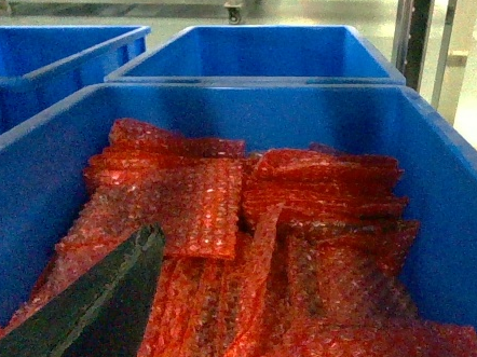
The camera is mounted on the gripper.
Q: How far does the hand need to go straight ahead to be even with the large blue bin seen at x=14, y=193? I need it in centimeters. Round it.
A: 17
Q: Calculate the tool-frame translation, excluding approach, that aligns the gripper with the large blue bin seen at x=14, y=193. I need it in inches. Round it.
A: left 9, down 5
